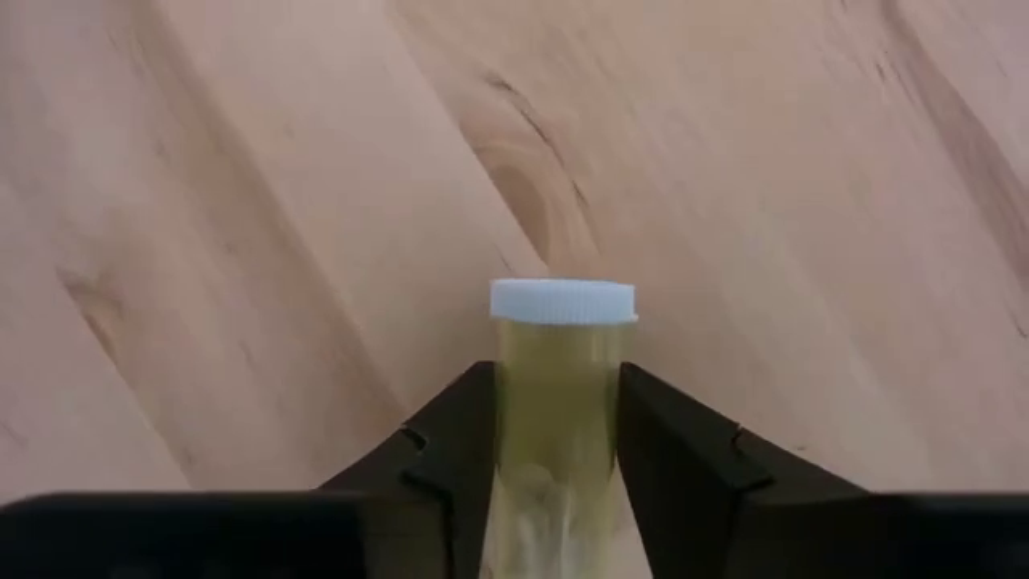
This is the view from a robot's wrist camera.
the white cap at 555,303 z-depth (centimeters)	8.9
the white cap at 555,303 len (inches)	1.0
